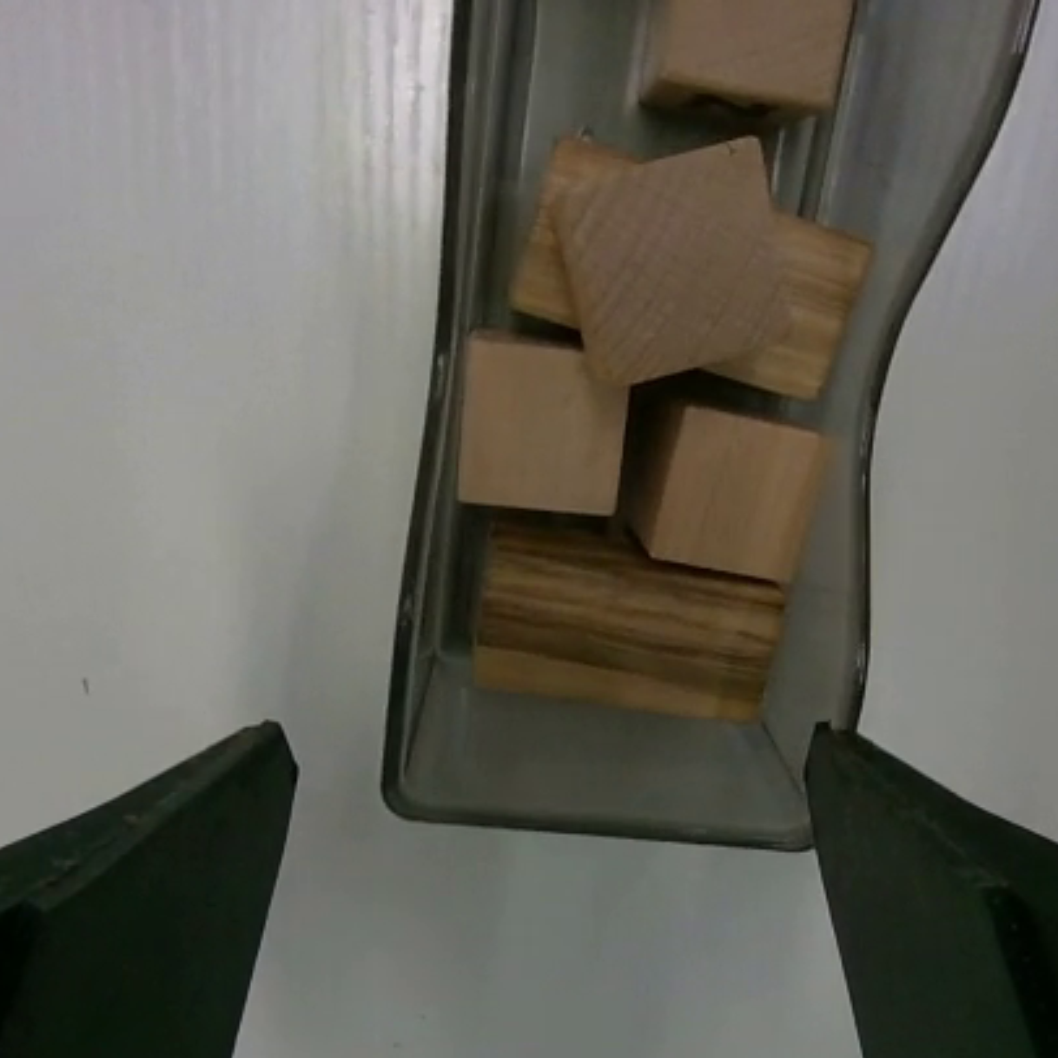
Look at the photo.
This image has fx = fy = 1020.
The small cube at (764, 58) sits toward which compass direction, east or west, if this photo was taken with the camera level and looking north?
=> East.
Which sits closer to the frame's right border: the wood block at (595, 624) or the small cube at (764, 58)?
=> The small cube.
